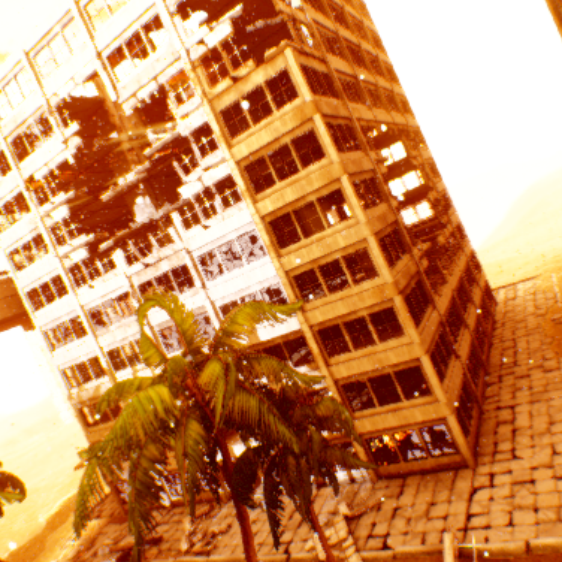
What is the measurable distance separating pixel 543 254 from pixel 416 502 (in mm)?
45518

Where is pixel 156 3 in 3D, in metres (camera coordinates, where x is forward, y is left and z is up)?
(23.23, 6.26, 13.93)

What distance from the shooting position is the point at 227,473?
47.7ft

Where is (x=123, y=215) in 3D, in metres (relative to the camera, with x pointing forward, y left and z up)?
(41.35, 13.78, 5.77)

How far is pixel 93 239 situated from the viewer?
96.9 ft

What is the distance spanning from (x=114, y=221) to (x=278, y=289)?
18.3m

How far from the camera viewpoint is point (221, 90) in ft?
75.9

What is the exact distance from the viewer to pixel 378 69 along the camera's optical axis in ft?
125

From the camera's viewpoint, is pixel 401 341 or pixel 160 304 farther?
pixel 401 341

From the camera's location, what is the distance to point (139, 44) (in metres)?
26.5

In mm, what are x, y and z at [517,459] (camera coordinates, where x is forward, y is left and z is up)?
(21643, -10447, -7823)

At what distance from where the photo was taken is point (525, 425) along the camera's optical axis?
23837 mm

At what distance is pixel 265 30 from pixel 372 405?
67.5 feet

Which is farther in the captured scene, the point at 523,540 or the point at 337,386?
the point at 337,386

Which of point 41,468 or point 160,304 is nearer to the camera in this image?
point 160,304

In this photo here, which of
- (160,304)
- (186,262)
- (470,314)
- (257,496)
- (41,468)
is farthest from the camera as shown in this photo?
(41,468)

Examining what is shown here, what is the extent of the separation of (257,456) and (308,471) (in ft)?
6.32

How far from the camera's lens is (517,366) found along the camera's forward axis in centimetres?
3020

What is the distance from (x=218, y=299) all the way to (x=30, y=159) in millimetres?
15849

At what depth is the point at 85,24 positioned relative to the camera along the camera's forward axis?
25433 millimetres

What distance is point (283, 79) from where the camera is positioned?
24986 mm

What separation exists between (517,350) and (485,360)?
7.88 ft

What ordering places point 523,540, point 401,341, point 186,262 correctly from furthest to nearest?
point 186,262
point 401,341
point 523,540
